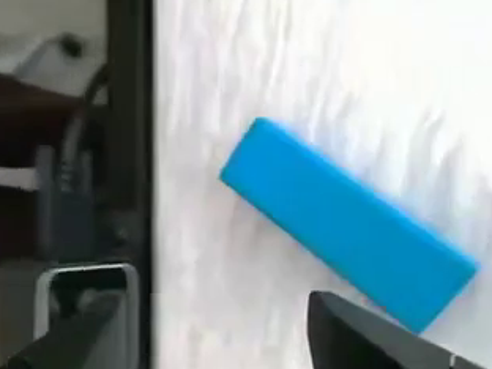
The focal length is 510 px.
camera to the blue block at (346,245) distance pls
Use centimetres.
Estimated at 14.6 centimetres.

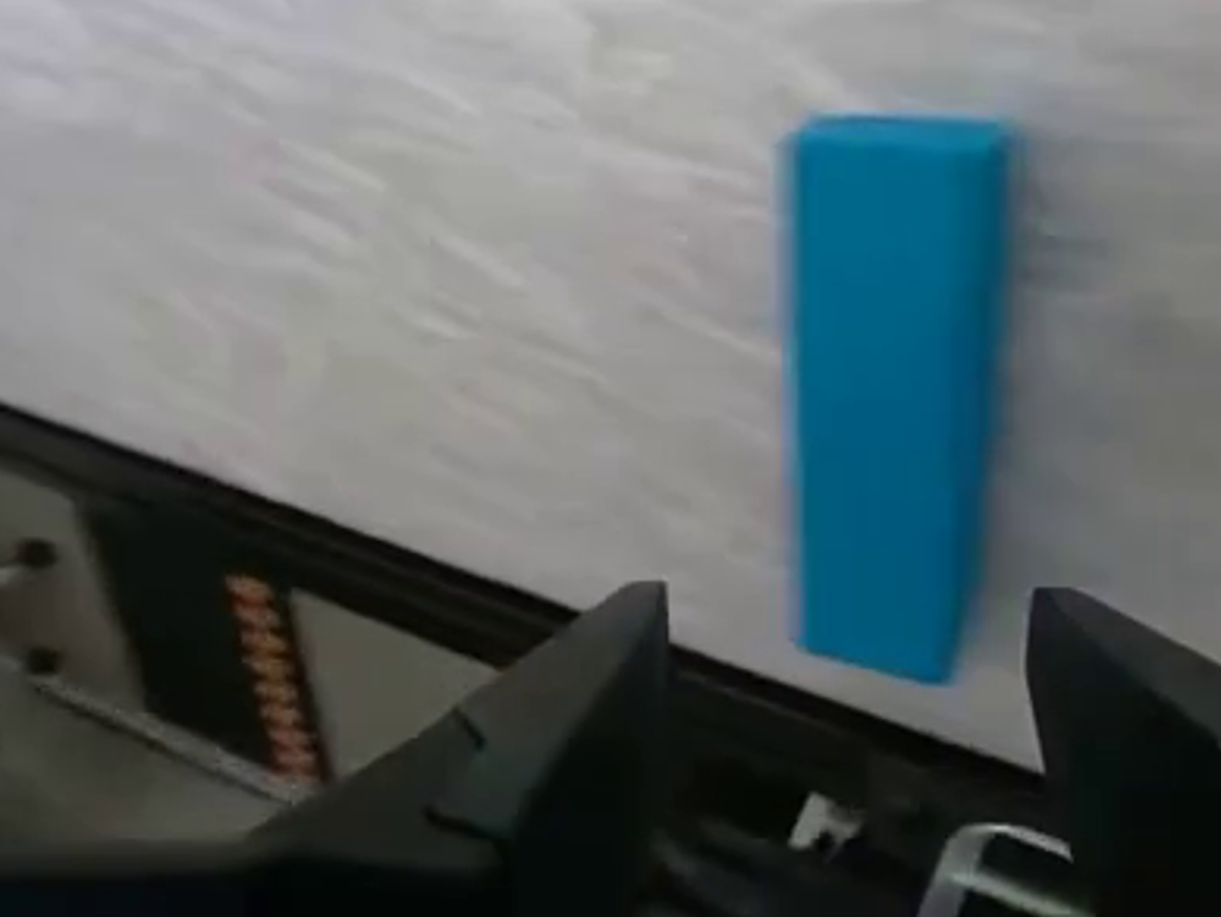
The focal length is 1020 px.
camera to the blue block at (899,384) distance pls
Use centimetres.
Estimated at 12.9 centimetres.

